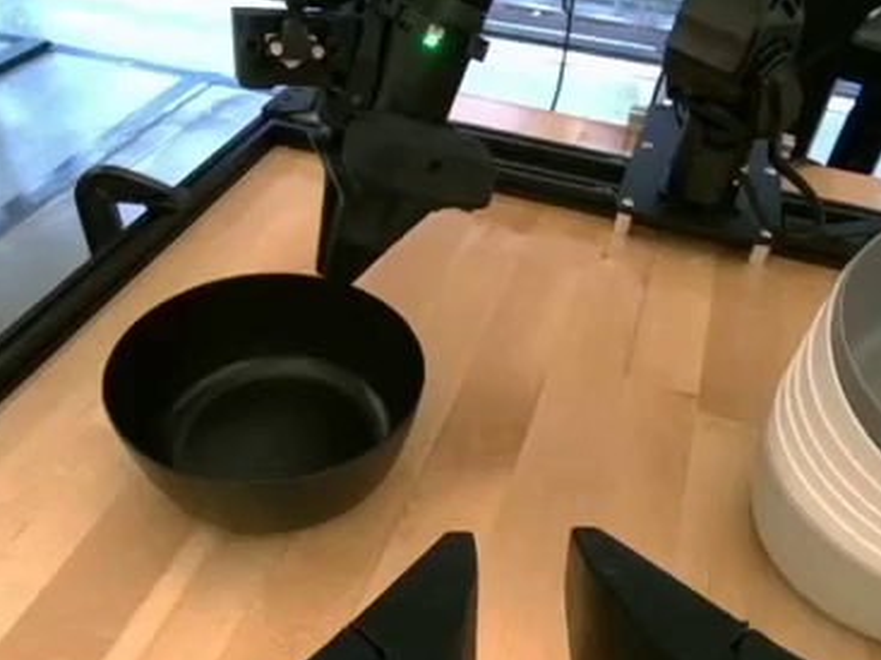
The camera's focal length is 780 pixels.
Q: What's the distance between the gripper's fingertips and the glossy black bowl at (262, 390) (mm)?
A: 369 millimeters.
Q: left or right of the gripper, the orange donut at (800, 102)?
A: Not visible.
